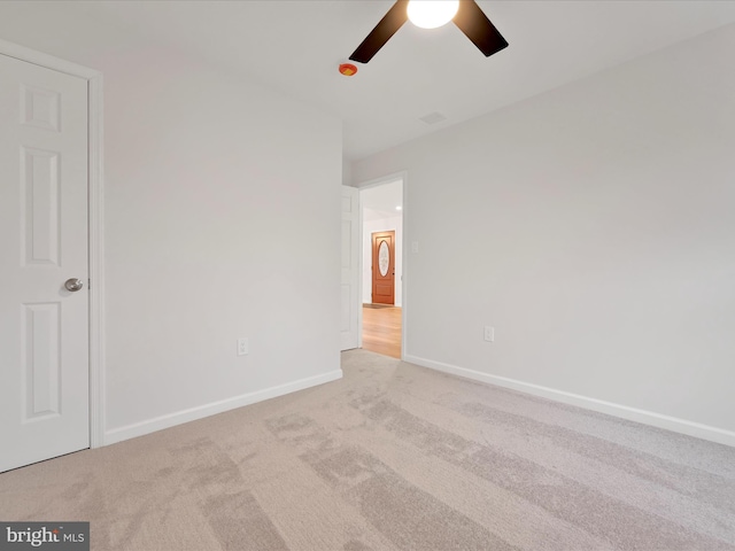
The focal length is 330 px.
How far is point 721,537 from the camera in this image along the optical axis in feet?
4.24

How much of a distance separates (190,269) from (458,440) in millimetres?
2027

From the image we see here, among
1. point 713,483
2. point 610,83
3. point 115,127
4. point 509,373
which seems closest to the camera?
point 713,483

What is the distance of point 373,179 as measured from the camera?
4.13 m

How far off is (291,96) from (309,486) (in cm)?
274

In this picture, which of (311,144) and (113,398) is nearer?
(113,398)

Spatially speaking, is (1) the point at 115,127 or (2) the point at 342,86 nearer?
(1) the point at 115,127

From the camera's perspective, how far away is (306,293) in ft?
9.46

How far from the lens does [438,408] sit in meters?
2.48

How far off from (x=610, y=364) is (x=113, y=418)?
3250 mm

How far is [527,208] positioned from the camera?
2.80 m

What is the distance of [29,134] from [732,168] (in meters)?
3.86

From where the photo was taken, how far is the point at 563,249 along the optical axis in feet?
8.54

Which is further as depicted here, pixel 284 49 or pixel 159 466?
pixel 284 49

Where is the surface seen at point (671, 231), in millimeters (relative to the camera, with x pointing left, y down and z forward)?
(-1946, -283, 2145)

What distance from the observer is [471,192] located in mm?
3172

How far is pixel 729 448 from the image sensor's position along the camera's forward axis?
194cm

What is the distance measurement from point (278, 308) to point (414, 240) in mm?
1710

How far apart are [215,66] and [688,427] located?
389cm

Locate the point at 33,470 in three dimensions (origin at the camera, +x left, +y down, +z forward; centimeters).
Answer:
(166, 97, 167)

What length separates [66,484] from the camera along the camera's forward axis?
1.55 meters

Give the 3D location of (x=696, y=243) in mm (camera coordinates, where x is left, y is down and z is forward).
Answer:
(-2028, -195, 2062)

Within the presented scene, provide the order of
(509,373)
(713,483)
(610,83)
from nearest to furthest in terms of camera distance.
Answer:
(713,483)
(610,83)
(509,373)
